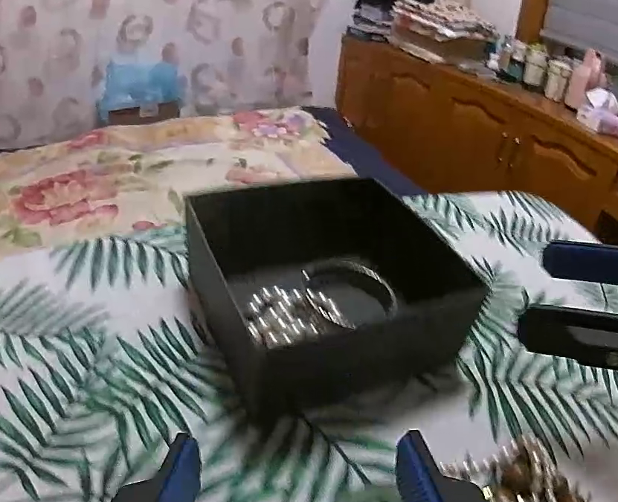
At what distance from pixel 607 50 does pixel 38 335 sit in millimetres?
1956

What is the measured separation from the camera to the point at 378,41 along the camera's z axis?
199.6 centimetres

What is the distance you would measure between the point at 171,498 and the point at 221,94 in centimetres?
213.6

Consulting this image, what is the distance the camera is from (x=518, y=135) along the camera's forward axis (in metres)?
1.37

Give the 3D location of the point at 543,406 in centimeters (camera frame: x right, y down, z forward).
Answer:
(13.8, 8.5, 23.1)

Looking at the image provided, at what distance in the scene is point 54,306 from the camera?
0.25 metres

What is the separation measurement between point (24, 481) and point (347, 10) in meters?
2.37

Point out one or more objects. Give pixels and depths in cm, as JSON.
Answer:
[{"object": "black open box", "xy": [361, 365], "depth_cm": 20.7}, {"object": "wooden cabinet", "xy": [487, 134], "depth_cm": 148.7}, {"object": "floral bedspread", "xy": [78, 187], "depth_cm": 100.3}, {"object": "palm-leaf cloth", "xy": [4, 380], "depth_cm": 20.1}]

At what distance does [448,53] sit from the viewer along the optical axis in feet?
5.33

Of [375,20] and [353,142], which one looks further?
[375,20]

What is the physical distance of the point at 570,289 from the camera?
0.33 meters

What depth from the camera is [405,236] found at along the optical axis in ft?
0.92

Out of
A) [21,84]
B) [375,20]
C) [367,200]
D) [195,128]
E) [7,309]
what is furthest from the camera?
[375,20]

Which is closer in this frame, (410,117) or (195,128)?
(195,128)

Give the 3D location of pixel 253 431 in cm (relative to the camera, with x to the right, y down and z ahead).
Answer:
(-2.6, 8.4, 20.0)

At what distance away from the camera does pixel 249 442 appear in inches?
7.68

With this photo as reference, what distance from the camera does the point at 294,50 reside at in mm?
2060

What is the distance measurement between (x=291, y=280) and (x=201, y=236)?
8.1 cm
